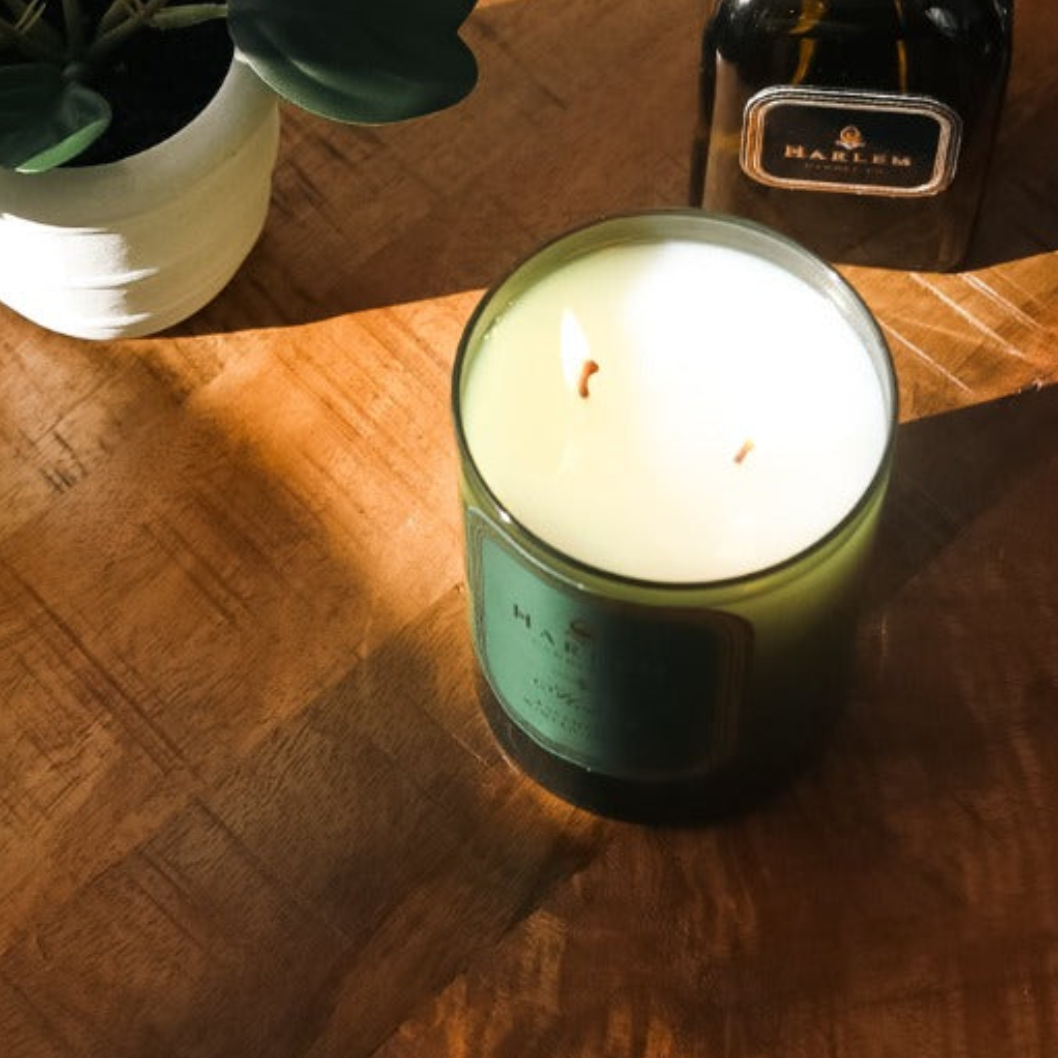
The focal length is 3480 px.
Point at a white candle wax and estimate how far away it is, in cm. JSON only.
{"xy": [673, 410], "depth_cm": 69.0}
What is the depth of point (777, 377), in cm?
69.3
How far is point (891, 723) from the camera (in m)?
0.745
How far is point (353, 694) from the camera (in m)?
0.748
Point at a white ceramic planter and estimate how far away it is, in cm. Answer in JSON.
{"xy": [114, 214], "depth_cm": 73.4}
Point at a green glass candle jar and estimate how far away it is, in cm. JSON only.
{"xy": [669, 508], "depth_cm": 67.6}
